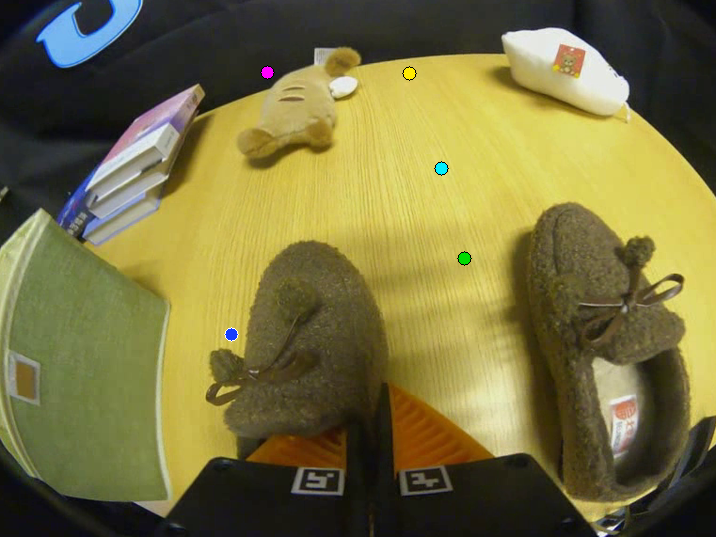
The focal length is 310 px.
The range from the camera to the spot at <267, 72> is 51.3 centimeters.
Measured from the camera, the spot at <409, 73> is 41.4 centimeters away.
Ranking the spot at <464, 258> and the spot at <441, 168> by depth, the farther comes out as the spot at <441, 168>.
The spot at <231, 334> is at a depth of 25.5 centimeters.
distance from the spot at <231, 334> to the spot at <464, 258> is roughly 21.3 centimeters
